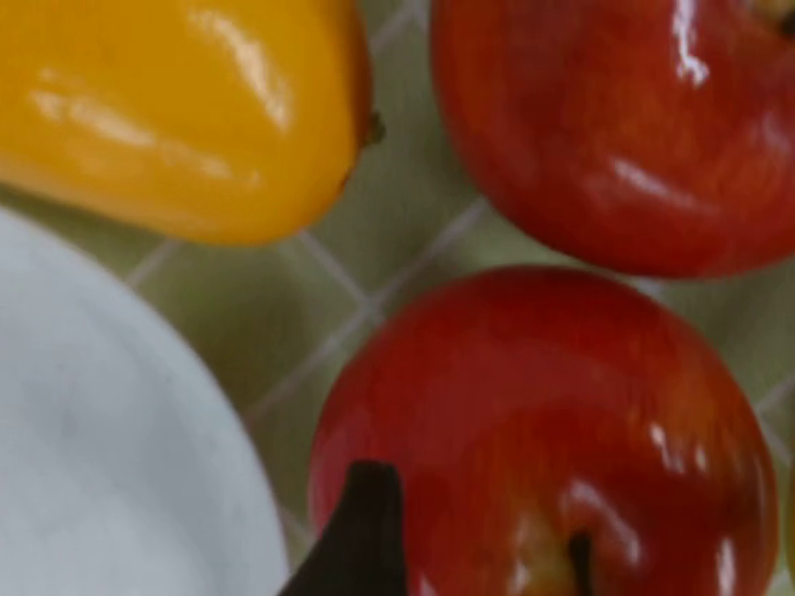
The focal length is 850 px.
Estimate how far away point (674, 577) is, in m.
0.127
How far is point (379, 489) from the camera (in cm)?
10.1
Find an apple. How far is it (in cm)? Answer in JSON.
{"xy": [574, 446], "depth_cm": 12.5}
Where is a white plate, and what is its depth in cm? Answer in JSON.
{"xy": [86, 526], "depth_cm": 19.7}
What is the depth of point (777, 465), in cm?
19.8
